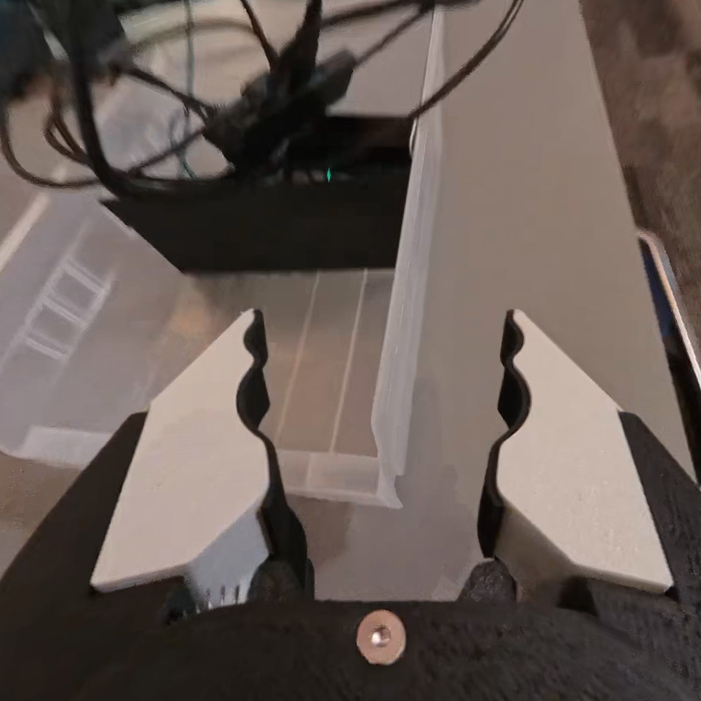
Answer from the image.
the surface at (245, 142) compared to the surface at (384, 249), nearer: The surface at (245, 142).
the surface at (326, 231) distance from viewpoint: 0.256m.
the surface at (16, 444) distance from the surface at (156, 17): 0.653m.
distant one of the surface at (339, 163), the surface at (156, 17): The surface at (156, 17).
the surface at (16, 444) camera range: 0.232m.
